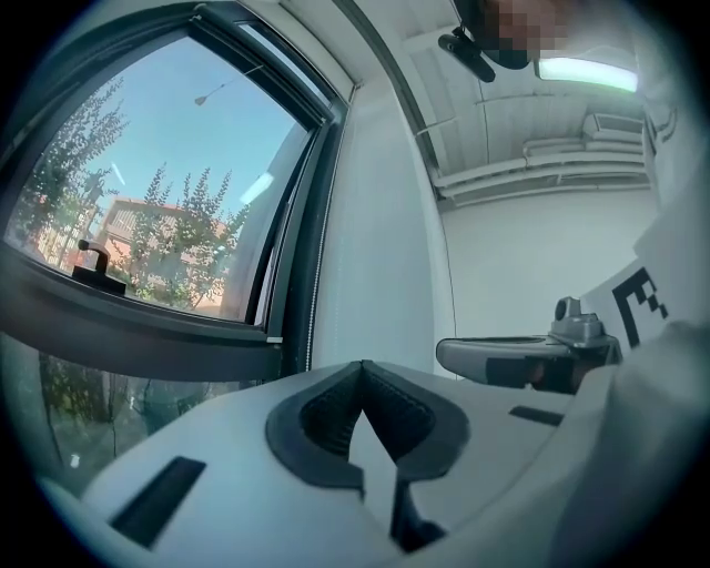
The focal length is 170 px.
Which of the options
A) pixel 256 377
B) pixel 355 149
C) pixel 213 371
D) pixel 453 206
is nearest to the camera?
pixel 213 371

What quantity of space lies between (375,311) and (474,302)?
1.468 meters

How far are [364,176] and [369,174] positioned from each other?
0.015m

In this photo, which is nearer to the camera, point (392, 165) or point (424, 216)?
point (424, 216)

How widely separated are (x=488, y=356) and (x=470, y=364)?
1.6 cm

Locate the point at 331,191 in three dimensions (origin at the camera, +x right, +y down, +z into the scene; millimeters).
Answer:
(-69, -246, 415)

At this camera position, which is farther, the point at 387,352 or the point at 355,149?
the point at 355,149

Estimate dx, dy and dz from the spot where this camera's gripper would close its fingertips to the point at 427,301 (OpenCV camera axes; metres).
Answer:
(0.089, -0.028, 0.107)

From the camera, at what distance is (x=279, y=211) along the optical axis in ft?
1.346

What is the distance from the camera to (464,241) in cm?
150.1

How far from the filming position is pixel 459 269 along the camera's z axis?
4.769 ft

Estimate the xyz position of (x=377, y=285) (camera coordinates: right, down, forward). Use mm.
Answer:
(34, 5, 270)

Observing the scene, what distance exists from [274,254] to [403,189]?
0.326 m

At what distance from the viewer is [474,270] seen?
54.46 inches

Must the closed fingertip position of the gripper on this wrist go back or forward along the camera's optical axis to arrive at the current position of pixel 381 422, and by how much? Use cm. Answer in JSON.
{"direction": "back", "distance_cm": 2.5}

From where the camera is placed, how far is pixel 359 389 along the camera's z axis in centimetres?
9.8

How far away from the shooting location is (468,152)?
1.258m

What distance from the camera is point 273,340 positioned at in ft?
0.928

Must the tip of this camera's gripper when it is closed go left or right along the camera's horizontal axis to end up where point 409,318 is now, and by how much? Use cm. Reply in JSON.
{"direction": "right", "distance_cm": 6.7}

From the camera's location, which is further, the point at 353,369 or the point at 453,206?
the point at 453,206

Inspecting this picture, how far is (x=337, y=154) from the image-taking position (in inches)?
17.95

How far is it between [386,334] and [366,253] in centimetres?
14.6

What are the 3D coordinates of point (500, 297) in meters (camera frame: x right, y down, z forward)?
(1.266, 0.135, 1.204)

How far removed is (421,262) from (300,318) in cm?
23.8

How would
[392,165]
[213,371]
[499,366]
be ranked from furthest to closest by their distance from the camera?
[392,165]
[213,371]
[499,366]

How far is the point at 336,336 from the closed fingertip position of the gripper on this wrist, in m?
0.193

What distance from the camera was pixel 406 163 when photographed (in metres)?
0.303
